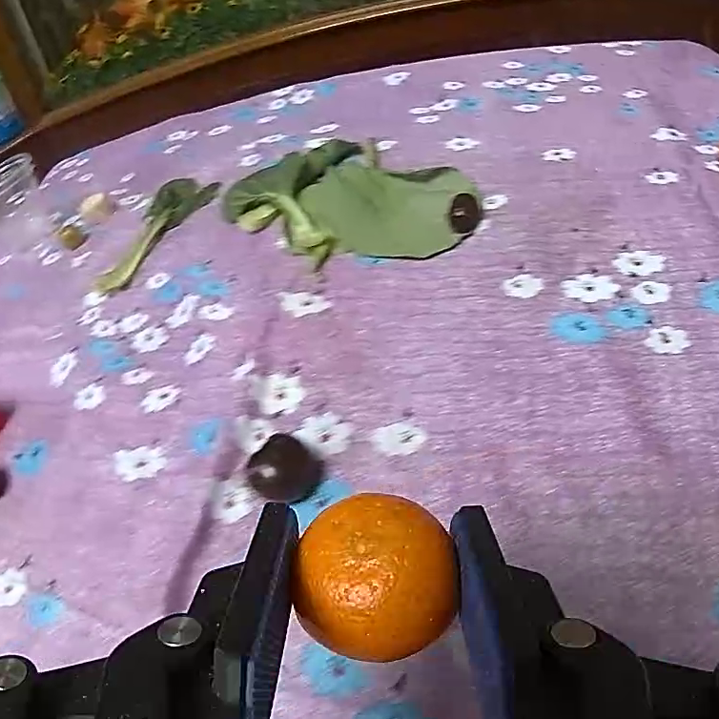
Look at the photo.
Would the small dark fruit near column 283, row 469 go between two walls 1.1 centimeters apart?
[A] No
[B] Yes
A
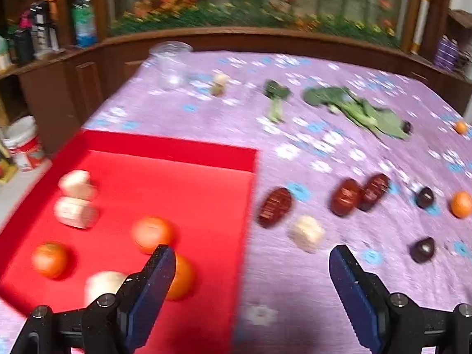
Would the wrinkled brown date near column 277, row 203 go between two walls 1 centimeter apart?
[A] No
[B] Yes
A
